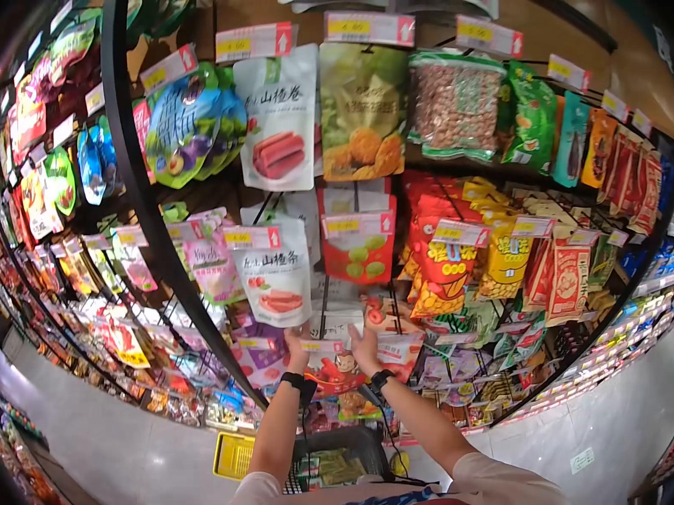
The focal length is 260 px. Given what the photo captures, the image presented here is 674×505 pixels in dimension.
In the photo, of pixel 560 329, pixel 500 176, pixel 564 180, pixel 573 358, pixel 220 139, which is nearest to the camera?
pixel 220 139

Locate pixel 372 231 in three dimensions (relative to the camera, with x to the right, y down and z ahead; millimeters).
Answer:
(52, -31, 379)

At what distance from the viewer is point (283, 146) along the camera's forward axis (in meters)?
0.341

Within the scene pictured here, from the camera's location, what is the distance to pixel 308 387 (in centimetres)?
54.4

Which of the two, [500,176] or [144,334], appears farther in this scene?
[144,334]

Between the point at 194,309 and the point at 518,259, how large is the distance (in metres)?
0.651

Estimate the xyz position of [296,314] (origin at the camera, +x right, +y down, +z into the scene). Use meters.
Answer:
(-0.081, 0.124, 0.504)

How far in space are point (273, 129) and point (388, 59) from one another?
0.212 metres

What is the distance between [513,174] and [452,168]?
203 mm

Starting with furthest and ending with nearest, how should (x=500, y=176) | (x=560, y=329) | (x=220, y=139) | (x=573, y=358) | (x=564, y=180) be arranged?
(x=560, y=329) > (x=573, y=358) > (x=500, y=176) > (x=564, y=180) > (x=220, y=139)

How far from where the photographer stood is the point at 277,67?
11.93 inches

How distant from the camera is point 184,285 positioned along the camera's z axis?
1.380ft

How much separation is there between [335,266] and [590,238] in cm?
61.9

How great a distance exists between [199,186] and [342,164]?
1.379 feet

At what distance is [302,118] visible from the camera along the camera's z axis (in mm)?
324

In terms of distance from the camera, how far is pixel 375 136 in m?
0.377

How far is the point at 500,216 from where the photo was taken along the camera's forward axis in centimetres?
41.6

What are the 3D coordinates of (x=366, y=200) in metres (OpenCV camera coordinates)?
(0.059, -0.104, 0.514)

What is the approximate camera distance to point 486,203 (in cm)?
47.1

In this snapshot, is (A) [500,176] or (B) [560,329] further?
(B) [560,329]

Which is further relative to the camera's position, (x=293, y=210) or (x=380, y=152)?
(x=293, y=210)

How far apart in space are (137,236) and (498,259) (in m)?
0.696

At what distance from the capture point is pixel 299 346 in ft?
1.892
